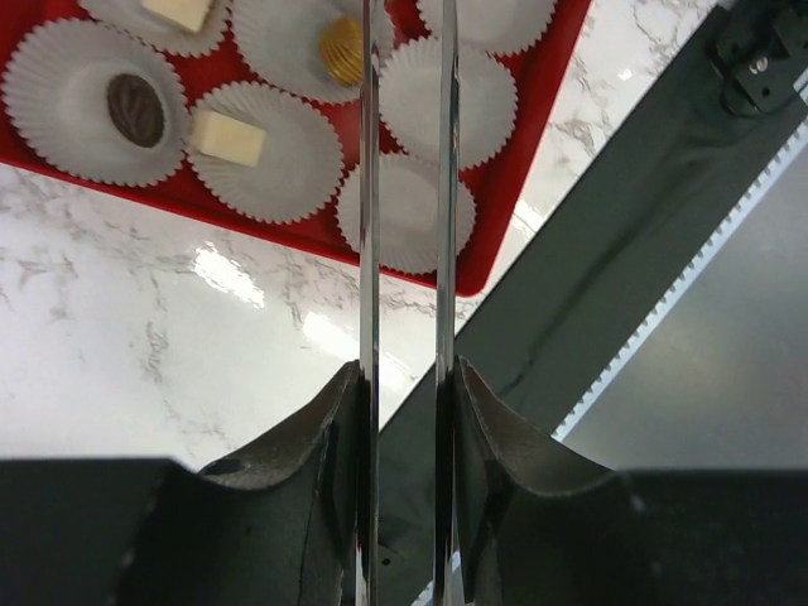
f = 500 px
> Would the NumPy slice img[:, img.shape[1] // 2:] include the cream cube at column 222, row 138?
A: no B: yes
A
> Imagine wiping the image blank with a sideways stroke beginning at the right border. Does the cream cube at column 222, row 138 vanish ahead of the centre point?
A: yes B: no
B
